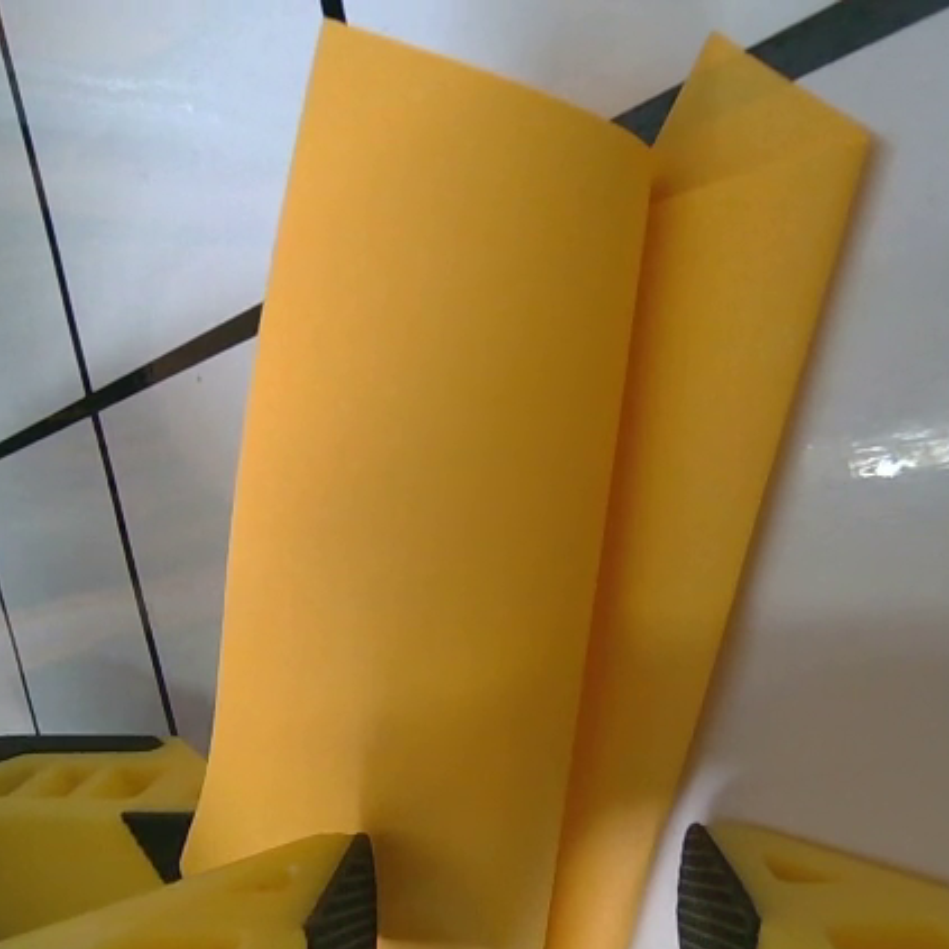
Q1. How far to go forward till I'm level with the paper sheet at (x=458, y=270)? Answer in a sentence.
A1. That'd be 7 mm.

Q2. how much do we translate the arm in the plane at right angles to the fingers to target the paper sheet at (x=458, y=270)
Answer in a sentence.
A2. The offset is 6 mm to the left and 60 mm up.

